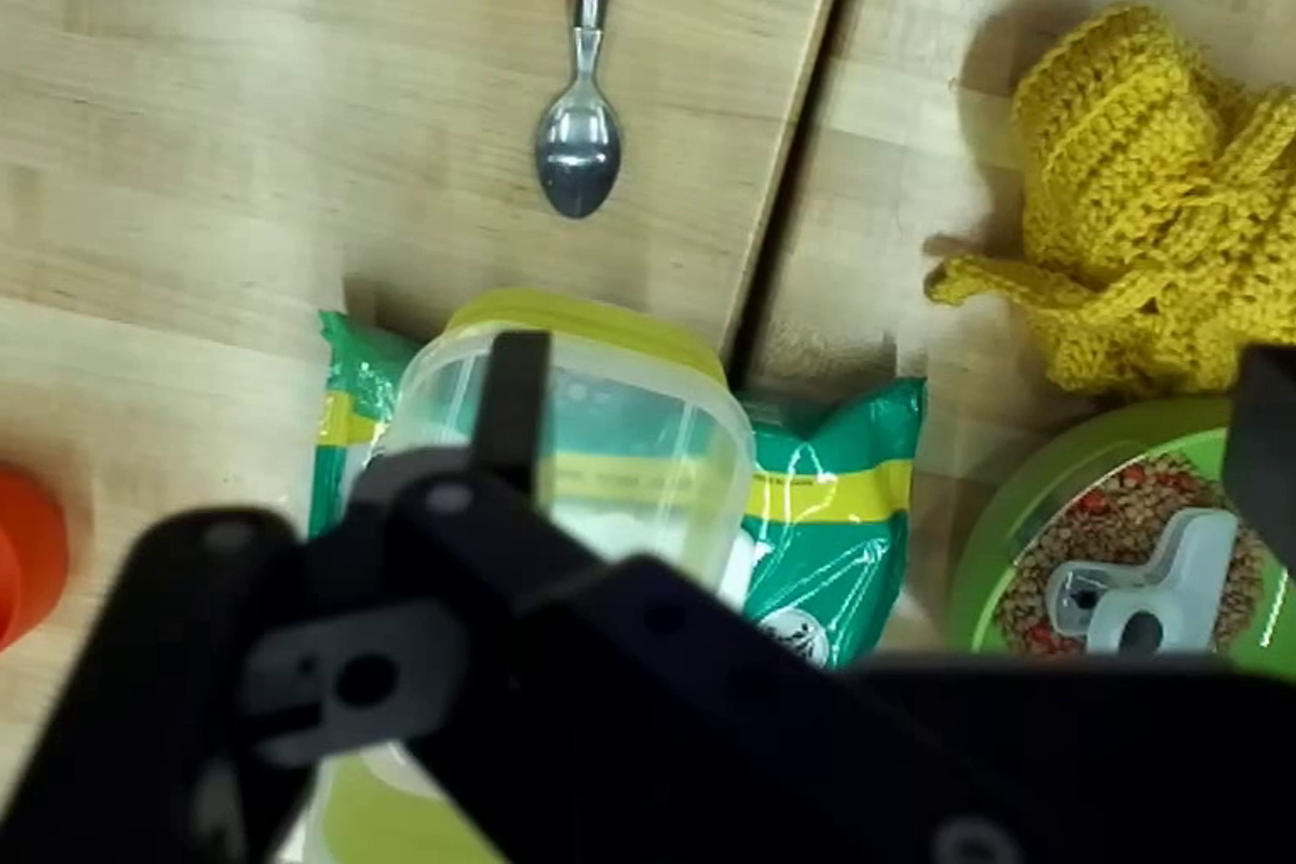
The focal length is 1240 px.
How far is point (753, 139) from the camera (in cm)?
48.4
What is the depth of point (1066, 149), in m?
0.433
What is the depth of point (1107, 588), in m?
0.510
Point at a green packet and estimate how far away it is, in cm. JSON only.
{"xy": [832, 446], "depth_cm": 46.8}
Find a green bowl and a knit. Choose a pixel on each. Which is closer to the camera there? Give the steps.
Green bowl: pixel (1291, 646), depth: about 53.1 cm
Knit: pixel (1224, 234), depth: about 42.3 cm
Compare the depths: 42.3 < 53.1
Closer to the camera: knit
